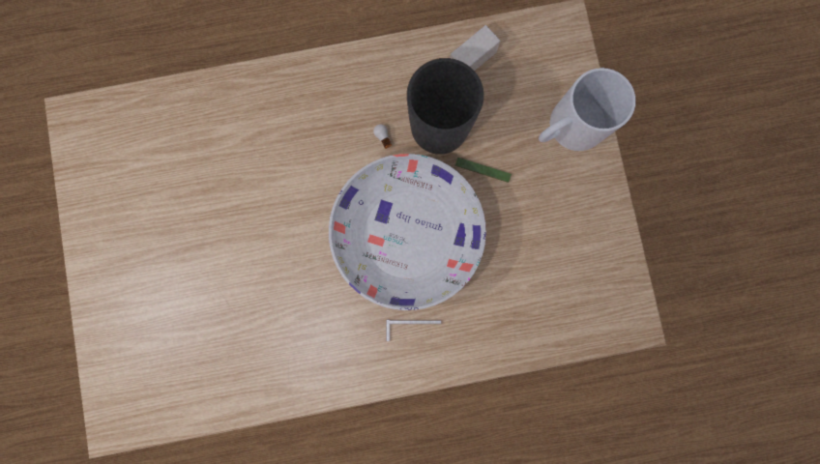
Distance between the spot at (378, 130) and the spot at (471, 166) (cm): 14
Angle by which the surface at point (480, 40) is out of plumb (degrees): 90
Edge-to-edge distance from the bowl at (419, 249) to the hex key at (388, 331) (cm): 4
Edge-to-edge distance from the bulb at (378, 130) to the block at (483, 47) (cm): 13
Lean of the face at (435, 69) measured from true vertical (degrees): 2
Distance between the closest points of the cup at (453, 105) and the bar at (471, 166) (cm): 1
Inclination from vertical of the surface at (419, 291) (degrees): 43
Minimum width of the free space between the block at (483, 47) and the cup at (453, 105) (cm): 3
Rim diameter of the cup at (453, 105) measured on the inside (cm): 8
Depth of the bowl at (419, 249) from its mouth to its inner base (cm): 5
